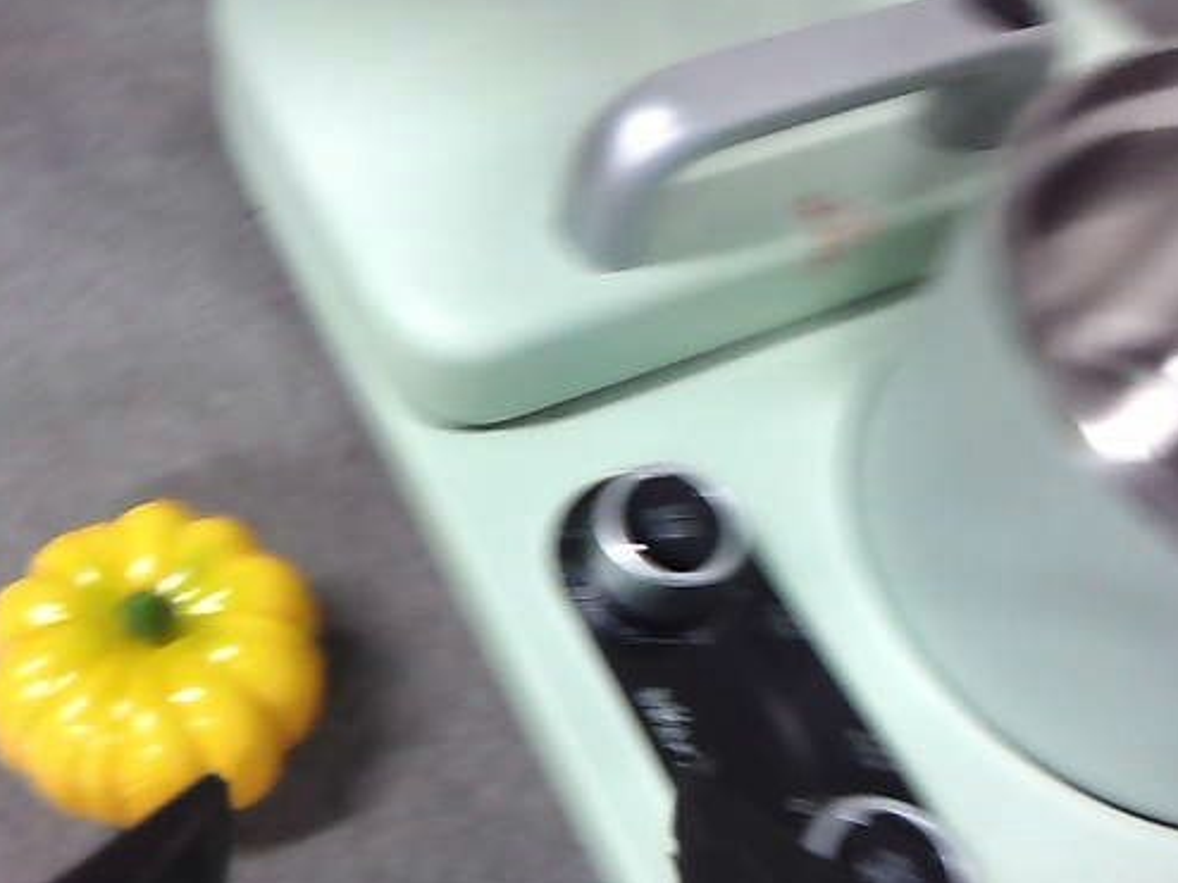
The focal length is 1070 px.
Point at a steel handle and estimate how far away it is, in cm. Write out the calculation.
Location: (978, 46)
Edges: (568, 194), (1052, 31)
Size in the image = √((1052 - 568)² + (194 - 31)²) = 511 px
True size ≈ 12.5 cm
Distance from the camera = focal length × true size / size in the image = 1070 × 12.5 / 511 = 26.2 cm
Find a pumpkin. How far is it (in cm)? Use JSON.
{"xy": [151, 650], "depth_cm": 25.1}
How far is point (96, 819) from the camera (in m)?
0.25
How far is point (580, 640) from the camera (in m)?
0.25
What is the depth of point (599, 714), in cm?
24.3
